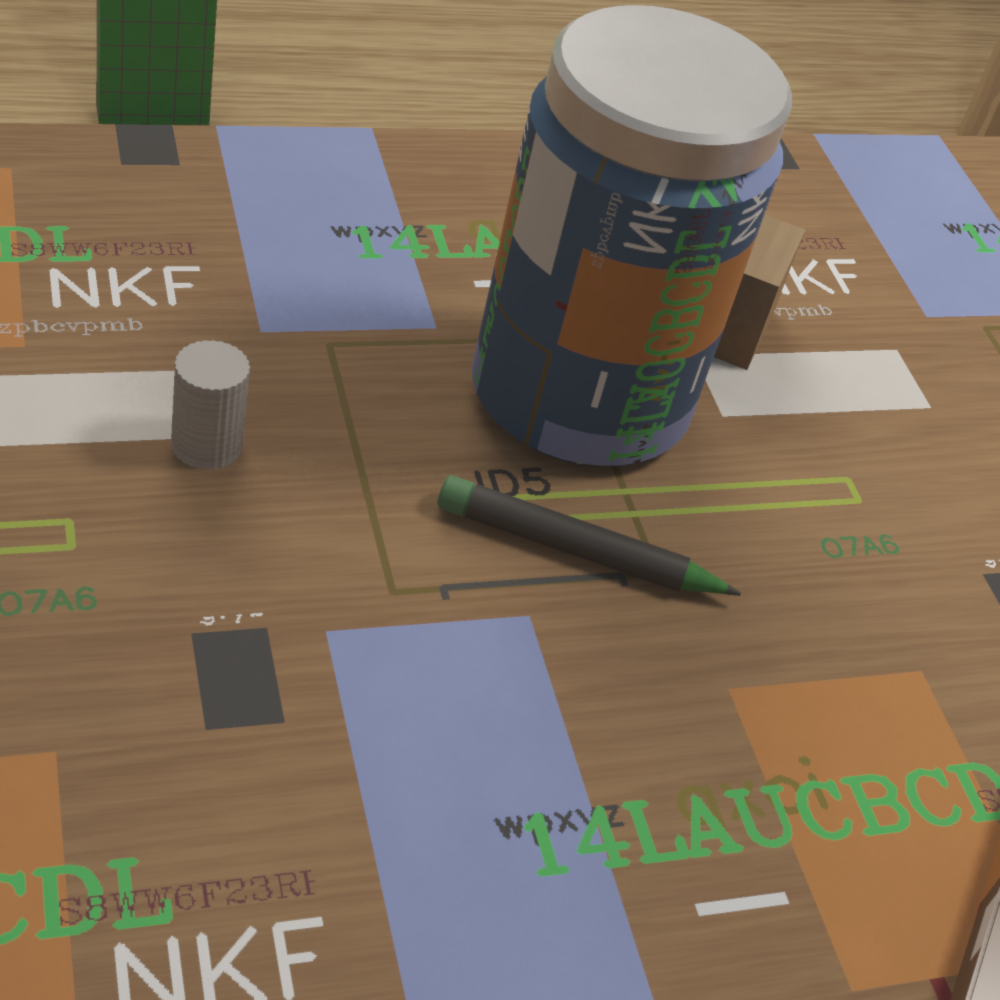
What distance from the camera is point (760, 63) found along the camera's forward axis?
46.1cm

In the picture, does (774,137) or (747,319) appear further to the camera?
(747,319)

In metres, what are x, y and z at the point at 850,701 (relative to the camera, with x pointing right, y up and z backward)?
(0.099, -0.057, -0.469)

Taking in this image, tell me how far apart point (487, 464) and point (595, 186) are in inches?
4.08

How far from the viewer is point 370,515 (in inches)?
19.12

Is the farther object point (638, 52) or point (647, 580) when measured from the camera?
point (647, 580)

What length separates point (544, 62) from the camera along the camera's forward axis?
197.0 centimetres

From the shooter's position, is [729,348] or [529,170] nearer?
[529,170]

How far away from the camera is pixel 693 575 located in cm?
48.0

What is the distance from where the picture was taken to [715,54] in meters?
0.460

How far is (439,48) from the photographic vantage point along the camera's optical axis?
195.0 centimetres

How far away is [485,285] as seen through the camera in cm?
57.1

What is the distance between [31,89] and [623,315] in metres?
1.437

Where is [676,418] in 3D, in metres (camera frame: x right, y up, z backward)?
(0.054, 0.025, -0.509)

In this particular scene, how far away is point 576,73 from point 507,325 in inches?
3.27

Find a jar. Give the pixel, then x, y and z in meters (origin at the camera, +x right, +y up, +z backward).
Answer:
[627, 231], at (0.034, 0.073, -0.447)

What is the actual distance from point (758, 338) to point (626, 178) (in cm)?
13.0

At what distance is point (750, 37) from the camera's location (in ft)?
6.897
